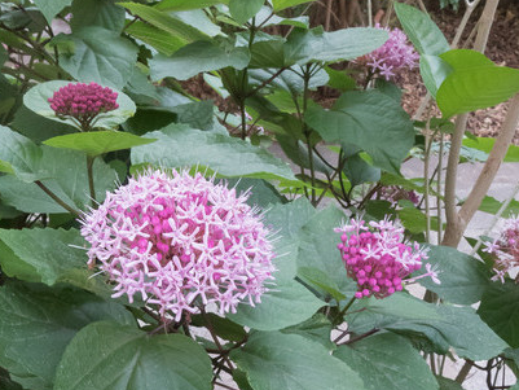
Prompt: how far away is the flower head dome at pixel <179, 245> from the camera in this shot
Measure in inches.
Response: I'd say 24.5in.

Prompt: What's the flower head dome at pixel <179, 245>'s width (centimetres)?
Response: Something like 12.5cm.

